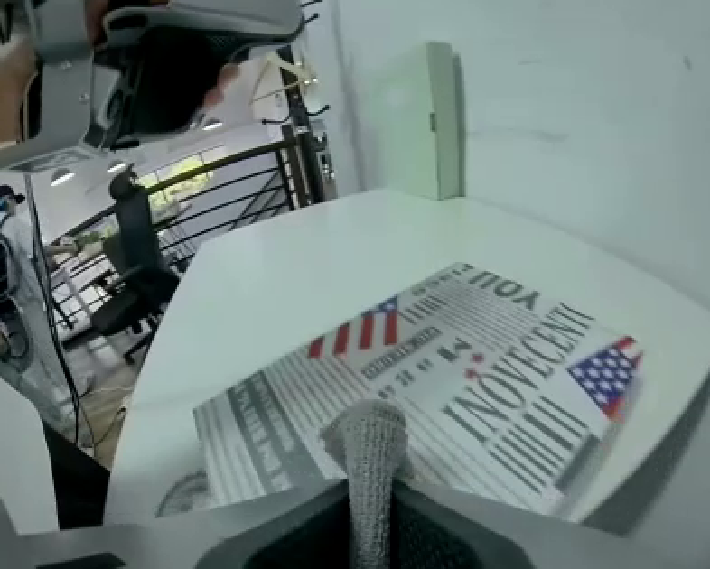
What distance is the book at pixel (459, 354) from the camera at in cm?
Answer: 15.2
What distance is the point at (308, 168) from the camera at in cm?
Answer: 110.5
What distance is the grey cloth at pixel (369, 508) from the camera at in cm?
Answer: 7.4
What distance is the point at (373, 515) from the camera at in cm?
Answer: 7.2
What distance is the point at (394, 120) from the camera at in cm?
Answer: 63.0
